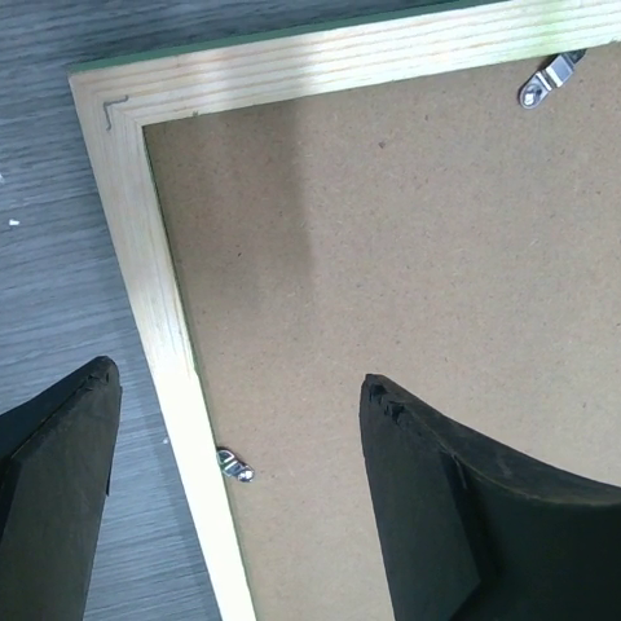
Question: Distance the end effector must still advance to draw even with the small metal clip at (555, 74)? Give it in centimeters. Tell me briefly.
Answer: About 8 cm, forward only.

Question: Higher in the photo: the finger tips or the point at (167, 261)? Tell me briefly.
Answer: In the photo, the point at (167, 261) appears higher than the finger tips.

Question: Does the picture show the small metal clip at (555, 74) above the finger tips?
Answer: Yes.

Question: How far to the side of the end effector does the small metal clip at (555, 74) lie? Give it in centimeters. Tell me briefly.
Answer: Maybe 10 cm right.

